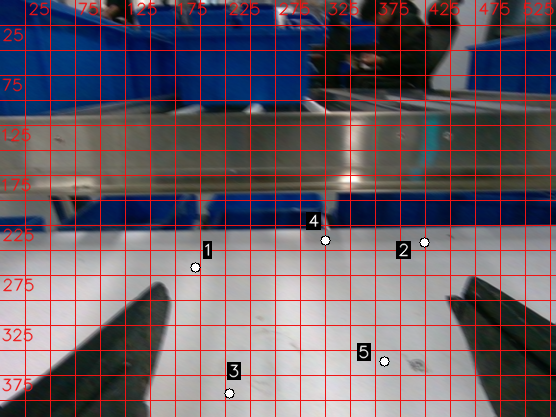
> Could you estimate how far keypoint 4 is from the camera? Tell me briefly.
Around 0.512 m.
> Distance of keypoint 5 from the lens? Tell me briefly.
Roughly 0.334 m.
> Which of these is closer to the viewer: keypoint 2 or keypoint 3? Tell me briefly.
Keypoint 3, it seems.
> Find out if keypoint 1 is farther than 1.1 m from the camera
No.
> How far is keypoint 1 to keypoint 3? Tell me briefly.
approx 0.191 m
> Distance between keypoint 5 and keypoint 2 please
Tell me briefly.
Best guess: 0.226 m.
